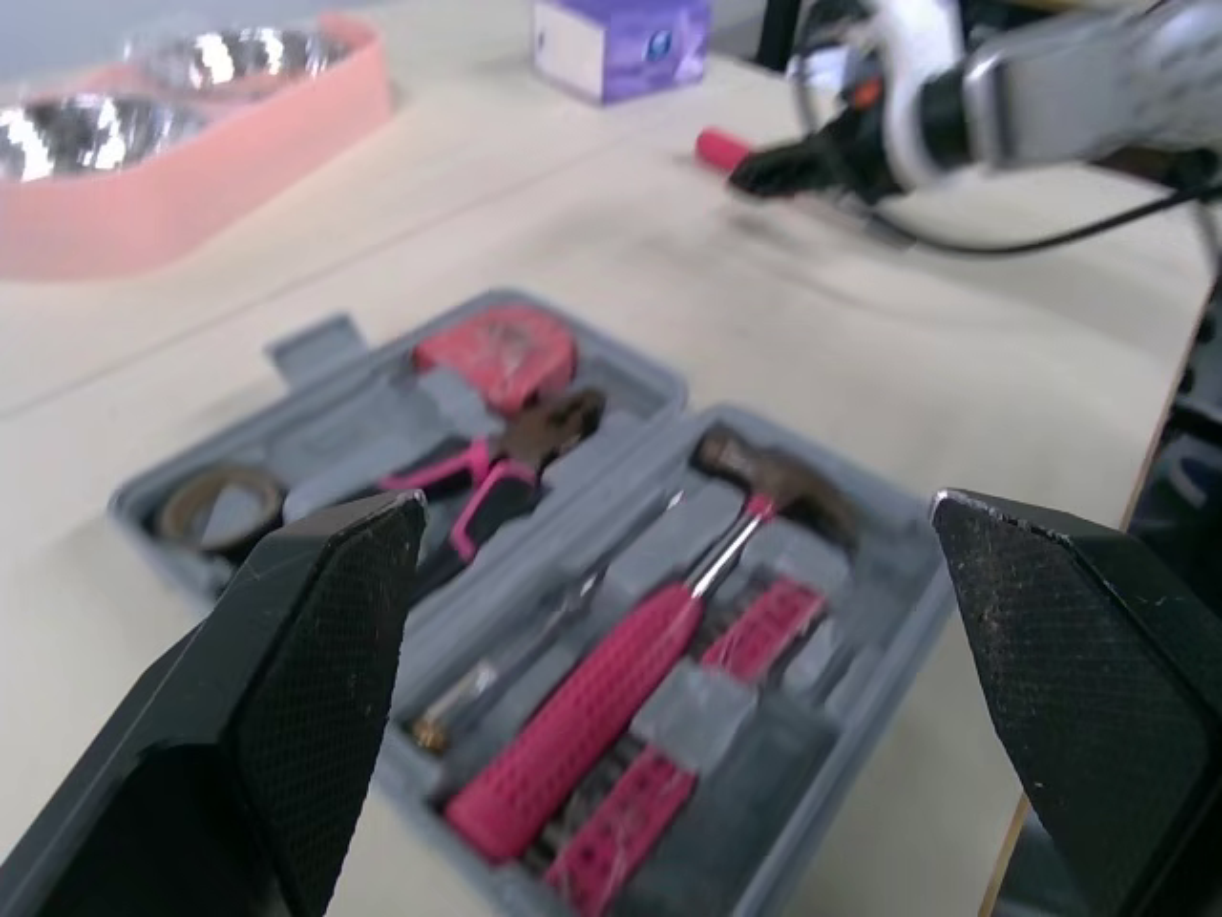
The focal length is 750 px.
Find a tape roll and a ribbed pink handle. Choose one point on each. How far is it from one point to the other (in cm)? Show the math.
Tape roll: pixel (218, 514), depth ~ 26.0 cm
Ribbed pink handle: pixel (516, 793), depth ~ 19.4 cm
Difference in the image plane ~ 13.1 cm
Depth difference = 26.0 - 19.4 = 6.6 cm
Straight-line distance = sqrt(difference in the image plane**2 + depth difference**2) = sqrt(13.1**2 + 6.6**2) = 14.7 cm
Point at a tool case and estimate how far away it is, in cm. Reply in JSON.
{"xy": [770, 746], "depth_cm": 21.3}
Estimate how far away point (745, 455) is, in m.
0.295
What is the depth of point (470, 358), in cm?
32.2
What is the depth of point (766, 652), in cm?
23.1
